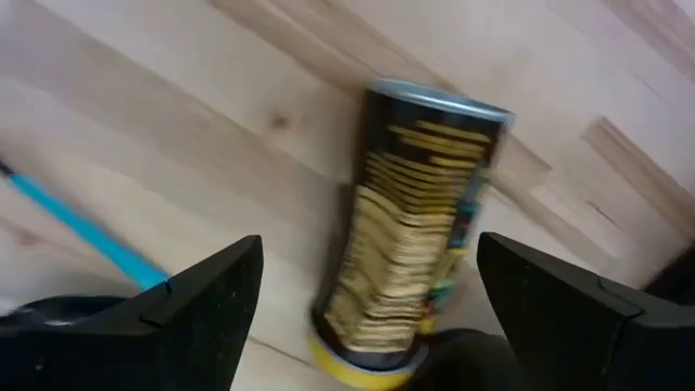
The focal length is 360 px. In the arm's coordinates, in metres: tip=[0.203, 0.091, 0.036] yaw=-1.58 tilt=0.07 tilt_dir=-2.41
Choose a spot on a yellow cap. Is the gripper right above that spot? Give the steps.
Yellow cap: at (356, 370)
Going straight down, the gripper lands at: (376, 244)
Offset right in the image ≈ -0.007 m
Offset up in the image ≈ -0.052 m
Image right, in the arm's axes = (cos(yaw), sin(yaw)) = (cos(-1.58), sin(-1.58)) = (-0.009, -1.000)
Image up, in the arm's axes = (-sin(yaw), cos(yaw)) = (1.000, -0.009)
Move = offset right · image right + offset up · image up = -0.007 · (-0.009, -1.000) + (-0.052) · (1.000, -0.009) = (-0.052, 0.007) m
Goal = tip + move = (0.203, 0.091) + (-0.052, 0.007) = (0.151, 0.098) m
Distance to move = √((-0.052)² + 0.007²) = 0.052 m
Lined up (within 0.02 m)? 0.052 ≥ 0.02, so no
